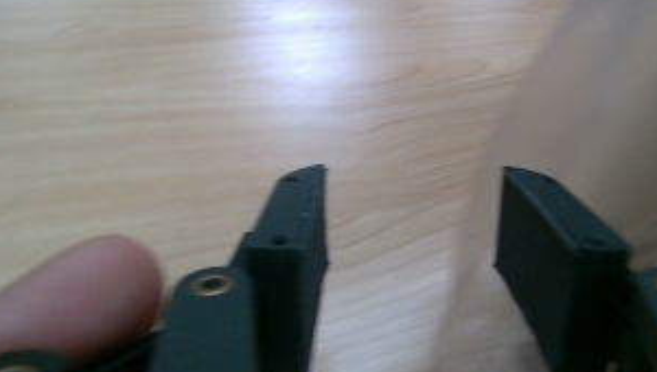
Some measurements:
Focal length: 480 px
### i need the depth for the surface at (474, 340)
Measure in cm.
16.6 centimeters

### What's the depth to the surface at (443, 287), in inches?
7.0 inches

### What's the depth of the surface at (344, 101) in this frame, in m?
0.239 meters

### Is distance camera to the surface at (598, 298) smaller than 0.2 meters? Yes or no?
yes

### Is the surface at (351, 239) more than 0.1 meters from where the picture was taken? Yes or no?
yes

